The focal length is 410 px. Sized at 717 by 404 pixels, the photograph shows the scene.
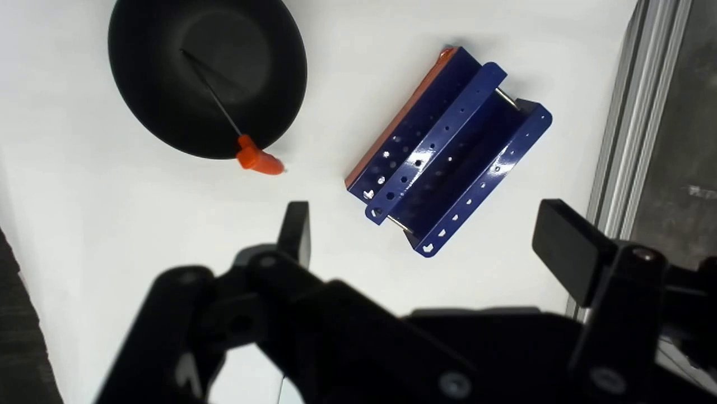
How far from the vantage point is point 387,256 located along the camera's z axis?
528 mm

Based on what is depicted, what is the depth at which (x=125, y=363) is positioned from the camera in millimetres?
78

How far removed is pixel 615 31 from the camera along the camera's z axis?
46.2 cm

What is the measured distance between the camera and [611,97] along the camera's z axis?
484mm

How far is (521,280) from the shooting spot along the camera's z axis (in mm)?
559

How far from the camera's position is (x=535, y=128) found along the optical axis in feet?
1.36

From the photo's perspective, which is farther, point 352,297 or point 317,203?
point 317,203

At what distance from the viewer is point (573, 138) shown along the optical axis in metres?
0.50

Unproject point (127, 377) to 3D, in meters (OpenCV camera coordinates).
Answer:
(-0.042, 0.031, 0.074)

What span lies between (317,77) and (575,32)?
292 mm

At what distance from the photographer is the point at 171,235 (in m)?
0.48

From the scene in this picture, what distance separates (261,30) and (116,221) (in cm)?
27.0

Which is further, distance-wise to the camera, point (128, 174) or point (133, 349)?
point (128, 174)

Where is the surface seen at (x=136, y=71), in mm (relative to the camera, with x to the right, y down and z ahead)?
(-210, -124, 386)

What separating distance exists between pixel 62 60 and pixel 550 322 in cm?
50.4

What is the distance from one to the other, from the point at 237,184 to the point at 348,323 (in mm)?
413
